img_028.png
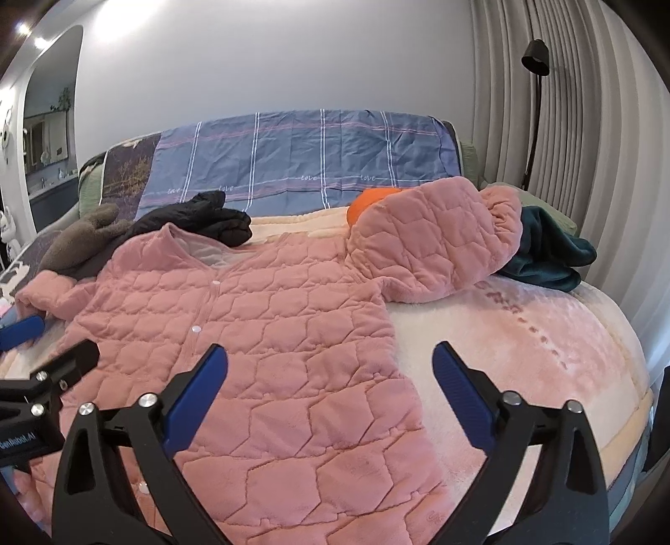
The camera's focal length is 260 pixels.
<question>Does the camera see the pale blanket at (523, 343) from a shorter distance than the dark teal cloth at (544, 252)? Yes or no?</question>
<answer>yes</answer>
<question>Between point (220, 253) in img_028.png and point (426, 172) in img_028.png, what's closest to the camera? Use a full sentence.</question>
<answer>Measured from the camera, the closer of point (220, 253) in img_028.png and point (426, 172) in img_028.png is point (220, 253) in img_028.png.</answer>
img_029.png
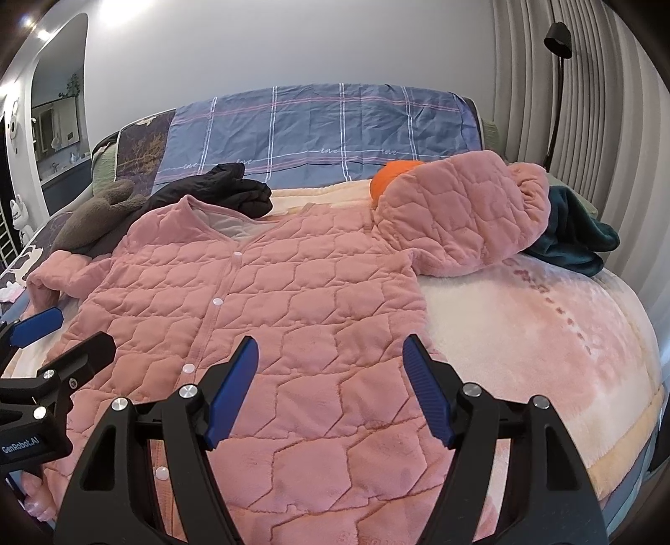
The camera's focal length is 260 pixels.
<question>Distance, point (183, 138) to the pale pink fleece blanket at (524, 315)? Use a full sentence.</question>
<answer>The Euclidean distance from point (183, 138) to the pale pink fleece blanket at (524, 315) measures 135.9 cm.</answer>
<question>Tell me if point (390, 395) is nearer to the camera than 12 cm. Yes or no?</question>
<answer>no</answer>
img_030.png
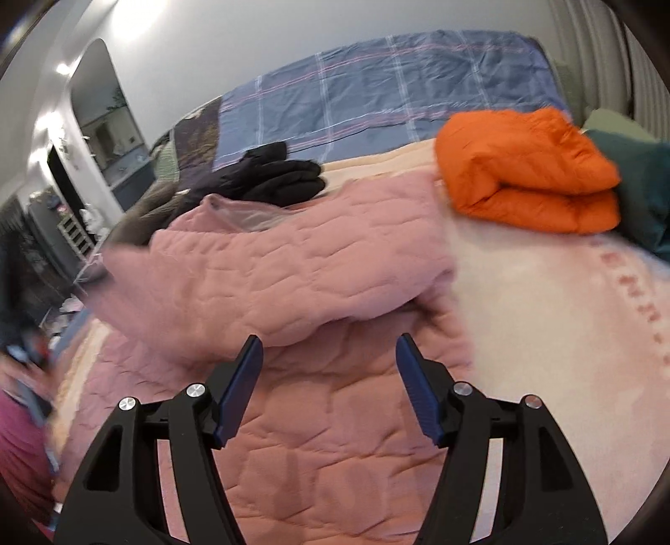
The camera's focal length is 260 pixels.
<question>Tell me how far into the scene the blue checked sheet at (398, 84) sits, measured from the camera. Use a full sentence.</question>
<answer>In this image, the depth of the blue checked sheet at (398, 84) is roughly 74.7 cm.</answer>
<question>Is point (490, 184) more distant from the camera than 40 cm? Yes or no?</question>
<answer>no</answer>
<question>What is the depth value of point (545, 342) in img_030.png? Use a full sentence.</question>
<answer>The range from the camera to point (545, 342) in img_030.png is 13.0 cm.</answer>
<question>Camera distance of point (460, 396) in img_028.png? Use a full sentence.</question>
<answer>The range from the camera to point (460, 396) in img_028.png is 8.0 cm.</answer>
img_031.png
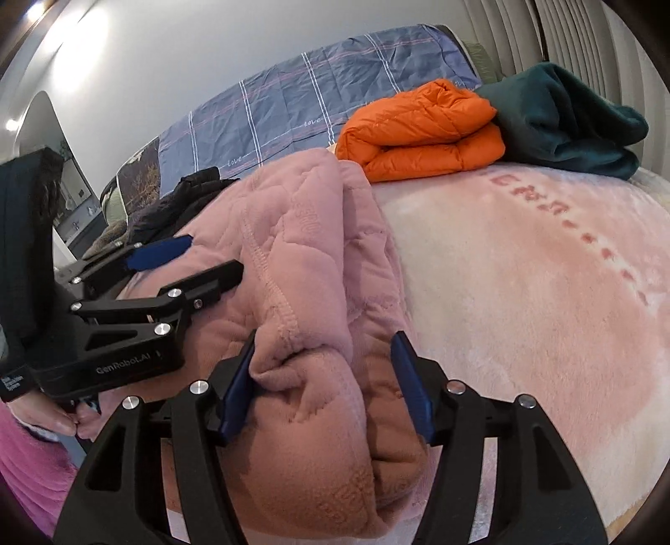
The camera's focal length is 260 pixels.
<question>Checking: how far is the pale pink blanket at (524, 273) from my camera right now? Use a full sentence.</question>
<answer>Seen from the camera, the pale pink blanket at (524, 273) lies at a depth of 13.6 cm.</answer>
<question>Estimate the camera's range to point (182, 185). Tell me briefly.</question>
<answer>The camera is separated from point (182, 185) by 38.5 cm.</answer>
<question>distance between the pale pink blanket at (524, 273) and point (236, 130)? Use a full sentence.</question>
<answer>A straight line from the pale pink blanket at (524, 273) to point (236, 130) would be 114.2 cm long.</answer>
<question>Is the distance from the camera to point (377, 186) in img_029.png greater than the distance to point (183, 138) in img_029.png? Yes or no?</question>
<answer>no</answer>
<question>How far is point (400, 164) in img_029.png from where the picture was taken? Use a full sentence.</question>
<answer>Seen from the camera, point (400, 164) in img_029.png lies at a depth of 52.6 cm.</answer>
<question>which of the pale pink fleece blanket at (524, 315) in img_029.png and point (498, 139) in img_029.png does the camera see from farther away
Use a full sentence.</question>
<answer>Between the pale pink fleece blanket at (524, 315) in img_029.png and point (498, 139) in img_029.png, the object deeper in the scene is point (498, 139) in img_029.png.</answer>
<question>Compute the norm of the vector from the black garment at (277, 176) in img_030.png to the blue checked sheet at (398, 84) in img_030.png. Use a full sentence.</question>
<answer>The distance separating the black garment at (277, 176) in img_030.png and the blue checked sheet at (398, 84) in img_030.png is roughly 73.1 cm.</answer>
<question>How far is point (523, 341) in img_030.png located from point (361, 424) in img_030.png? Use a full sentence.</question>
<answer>The distance of point (523, 341) in img_030.png from point (361, 424) in img_030.png is about 12.5 cm.</answer>
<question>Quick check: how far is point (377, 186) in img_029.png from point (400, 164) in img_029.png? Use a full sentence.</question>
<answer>The straight-line distance between point (377, 186) in img_029.png and point (400, 164) in img_029.png is 8.3 cm.</answer>
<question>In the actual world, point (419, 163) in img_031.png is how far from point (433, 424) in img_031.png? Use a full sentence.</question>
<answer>The distance of point (419, 163) in img_031.png from point (433, 424) in img_031.png is about 26.7 cm.</answer>
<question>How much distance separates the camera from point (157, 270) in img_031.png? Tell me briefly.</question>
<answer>The depth of point (157, 270) in img_031.png is 15.7 cm.</answer>
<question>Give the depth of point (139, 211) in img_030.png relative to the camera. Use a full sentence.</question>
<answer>Point (139, 211) in img_030.png appears at a camera distance of 40.8 cm.</answer>
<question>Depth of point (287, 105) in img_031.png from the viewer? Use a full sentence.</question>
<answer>Point (287, 105) in img_031.png has a depth from the camera of 88.5 cm.</answer>
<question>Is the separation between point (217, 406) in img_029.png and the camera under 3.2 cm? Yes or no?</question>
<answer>no</answer>
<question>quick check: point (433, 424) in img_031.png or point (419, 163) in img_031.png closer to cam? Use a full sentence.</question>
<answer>Of point (433, 424) in img_031.png and point (419, 163) in img_031.png, the shallower in depth is point (433, 424) in img_031.png.</answer>
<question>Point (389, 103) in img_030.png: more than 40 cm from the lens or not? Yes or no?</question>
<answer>yes</answer>
